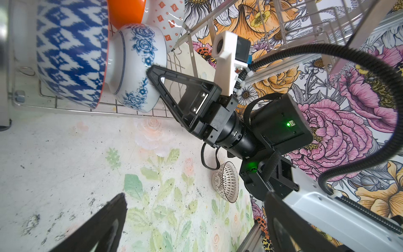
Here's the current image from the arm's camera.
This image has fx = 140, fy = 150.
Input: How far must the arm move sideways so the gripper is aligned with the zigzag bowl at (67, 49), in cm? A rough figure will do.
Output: 10cm left to line up with the zigzag bowl at (67, 49).
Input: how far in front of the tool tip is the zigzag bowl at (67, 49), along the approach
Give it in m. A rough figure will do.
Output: 0.06m.
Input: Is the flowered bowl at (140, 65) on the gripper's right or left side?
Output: Pretty sure it's left.
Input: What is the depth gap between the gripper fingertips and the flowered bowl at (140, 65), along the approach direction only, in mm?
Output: Around 110mm to go.
